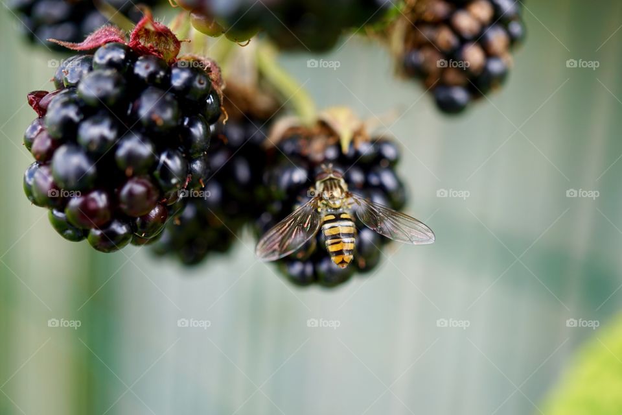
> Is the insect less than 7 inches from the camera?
Yes
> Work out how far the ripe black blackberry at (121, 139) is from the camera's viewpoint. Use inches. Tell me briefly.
3.1 inches from the camera.
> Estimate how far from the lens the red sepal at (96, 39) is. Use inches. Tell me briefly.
The depth is 3.3 inches.
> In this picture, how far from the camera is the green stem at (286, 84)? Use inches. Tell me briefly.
4.2 inches, roughly.
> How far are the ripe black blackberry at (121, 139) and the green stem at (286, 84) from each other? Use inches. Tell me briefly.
I'd say 1.3 inches.
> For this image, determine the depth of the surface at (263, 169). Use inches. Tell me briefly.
Maybe 4.0 inches.
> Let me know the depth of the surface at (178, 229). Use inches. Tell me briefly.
Somewhere near 4.1 inches.
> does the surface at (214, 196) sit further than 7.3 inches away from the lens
No
